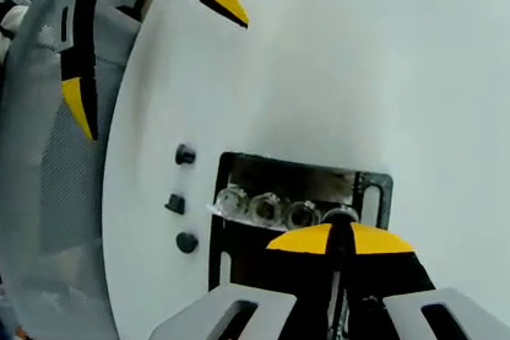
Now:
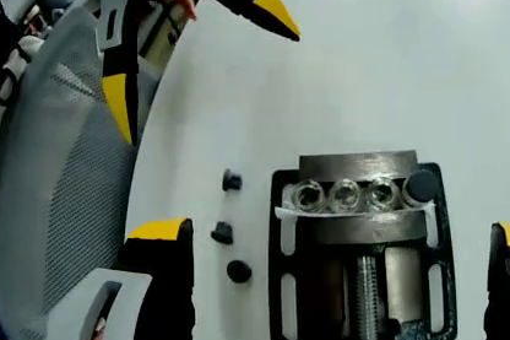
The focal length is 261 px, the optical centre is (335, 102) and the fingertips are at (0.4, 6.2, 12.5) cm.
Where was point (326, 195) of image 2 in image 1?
[248, 205]
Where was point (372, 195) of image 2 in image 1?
[289, 214]
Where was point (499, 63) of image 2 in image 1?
out of view
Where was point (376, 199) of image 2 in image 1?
[296, 220]
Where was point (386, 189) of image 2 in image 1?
[308, 212]
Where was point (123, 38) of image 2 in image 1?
[75, 39]
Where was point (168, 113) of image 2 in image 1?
[140, 76]
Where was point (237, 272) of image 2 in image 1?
[184, 243]
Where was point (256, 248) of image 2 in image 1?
[203, 222]
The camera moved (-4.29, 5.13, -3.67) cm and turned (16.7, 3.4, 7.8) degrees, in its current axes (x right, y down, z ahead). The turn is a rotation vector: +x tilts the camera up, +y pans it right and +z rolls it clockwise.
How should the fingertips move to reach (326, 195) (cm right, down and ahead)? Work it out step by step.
Same point in image 1: (248, 205)
Lens distortion: large, but it mostly cancels out here
Without the rotation = (248, 205) rotated by (-16.7, -3.4, -7.8) degrees = (235, 327)
Disparity in y = 327 - 195 = 132 px
Pixels from centre = 327 - 102 = 225 px
Depth = (focal length · move down - pixels from centre · move ahead) / disparity = (261 · 5.13 - 225 · (-3.67)) / 132 = (1338.93 - (-825.75)) / 132 = 2164.68 / 132 = 16.4 cm
Right of the camera ≈ -0.6 cm
Down from the camera ≈ 6.1 cm
From the fingertips = (right, down, depth) - fingertips = (-0.6, 6.1, 16.4) - (0.4, 6.2, 12.5) = (-1.0, -0.1, 3.9) cm
Would closing now pinch that exact spot? no
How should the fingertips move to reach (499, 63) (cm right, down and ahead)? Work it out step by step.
Same point in image 1: out of view, so can't triangulate
Depth by eye ≈ 26.9 cm
Right of the camera ≈ 19.9 cm
Down from the camera ≈ -4.8 cm
From the fingertips = (right, down, depth) - fingertips = (19.9, -4.8, 26.9) - (0.4, 6.2, 12.5) = (19.5, -11.0, 14.4) cm
Would closing now pinch that exact spot? no
